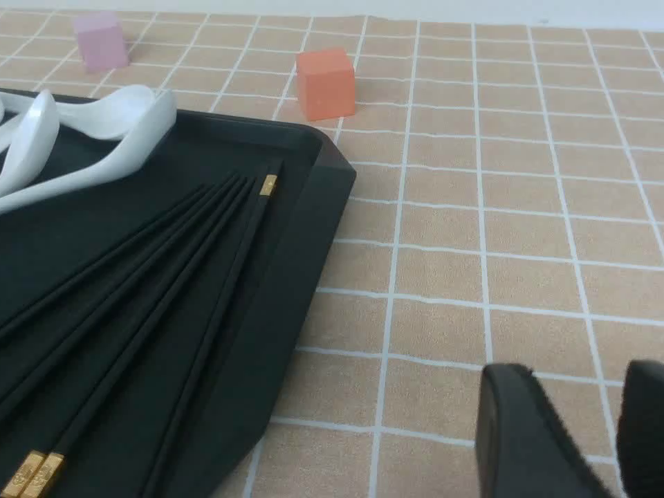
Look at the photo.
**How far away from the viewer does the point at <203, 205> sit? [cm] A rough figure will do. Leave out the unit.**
38

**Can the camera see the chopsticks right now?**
yes

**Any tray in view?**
yes

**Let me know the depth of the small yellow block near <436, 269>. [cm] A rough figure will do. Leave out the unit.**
not in view

